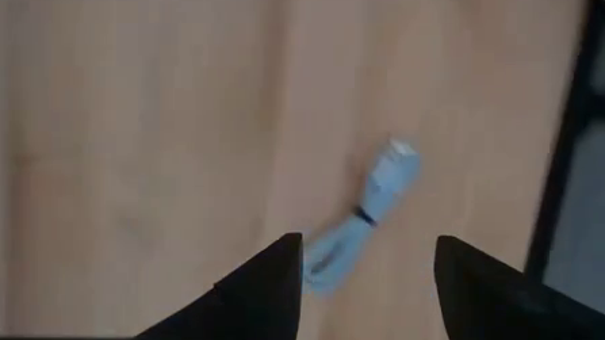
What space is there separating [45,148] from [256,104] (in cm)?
11.6

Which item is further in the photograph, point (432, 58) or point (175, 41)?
point (432, 58)

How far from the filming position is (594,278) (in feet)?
1.109

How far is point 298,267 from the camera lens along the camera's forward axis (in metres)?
0.094

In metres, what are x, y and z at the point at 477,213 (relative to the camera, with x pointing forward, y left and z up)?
(0.305, -0.126, -0.031)

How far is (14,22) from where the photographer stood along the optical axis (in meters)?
0.233

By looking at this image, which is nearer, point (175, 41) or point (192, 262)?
point (175, 41)

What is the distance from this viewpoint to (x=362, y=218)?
11.19 inches

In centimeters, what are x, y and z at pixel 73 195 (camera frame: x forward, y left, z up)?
(25.4, 12.8, -1.5)

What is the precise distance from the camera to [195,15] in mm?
248

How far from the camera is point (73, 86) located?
24.4cm

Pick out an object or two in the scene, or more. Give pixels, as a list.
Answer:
- light blue cable [366, 211]

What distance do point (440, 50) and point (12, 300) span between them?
0.295 metres

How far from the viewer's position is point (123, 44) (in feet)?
0.802

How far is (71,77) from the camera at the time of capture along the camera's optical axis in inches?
9.56

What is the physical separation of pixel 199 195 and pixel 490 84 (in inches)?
7.98

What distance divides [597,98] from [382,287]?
8.26 inches

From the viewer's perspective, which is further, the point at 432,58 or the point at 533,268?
the point at 533,268
